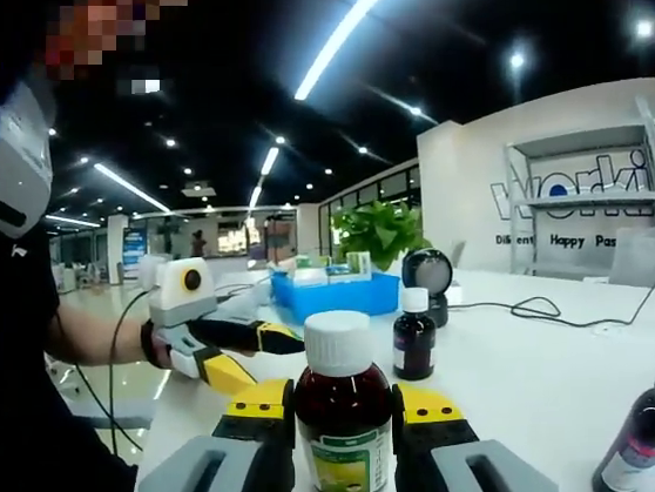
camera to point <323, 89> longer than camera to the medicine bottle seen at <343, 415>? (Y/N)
Y
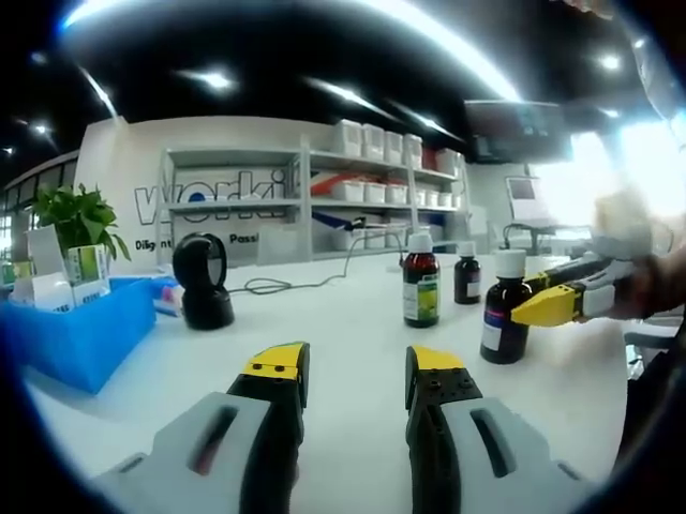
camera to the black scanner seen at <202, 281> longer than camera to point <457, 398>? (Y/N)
Y
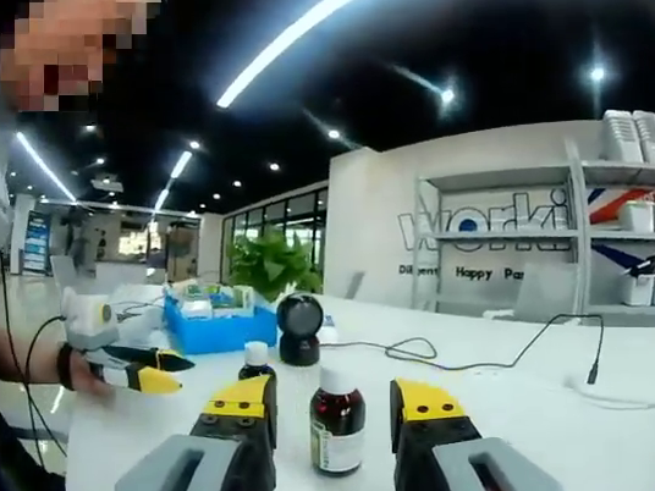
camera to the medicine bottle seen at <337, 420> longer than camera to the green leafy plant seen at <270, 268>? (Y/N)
N
